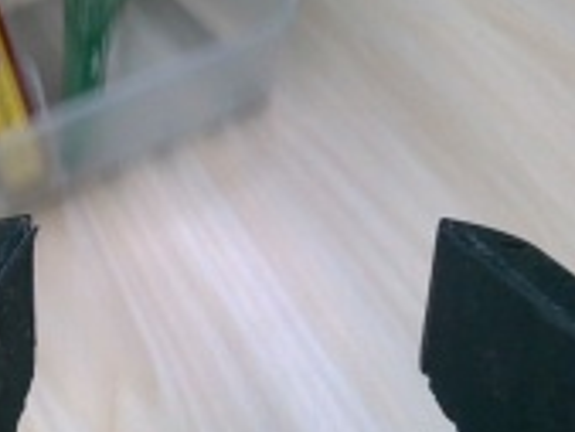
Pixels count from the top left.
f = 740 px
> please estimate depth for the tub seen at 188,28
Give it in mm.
About 354 millimetres from the camera.
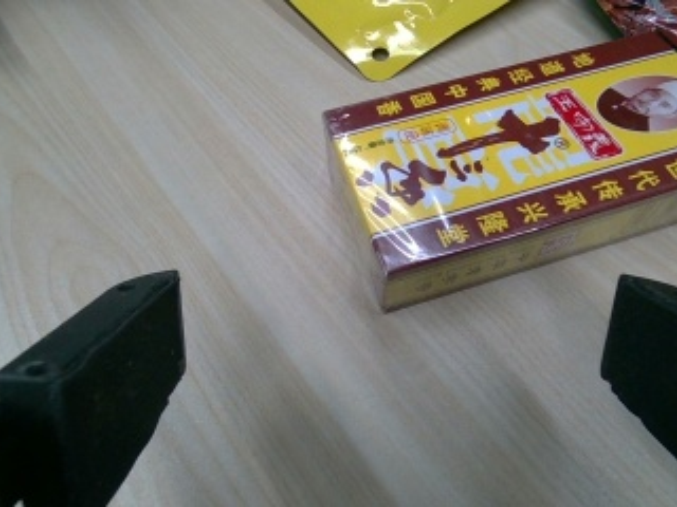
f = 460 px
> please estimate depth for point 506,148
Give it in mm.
About 125 millimetres from the camera.
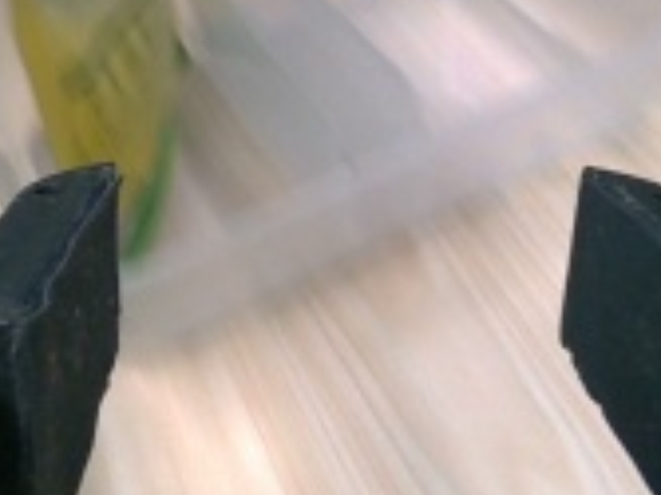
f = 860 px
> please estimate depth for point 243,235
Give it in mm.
About 230 millimetres from the camera.
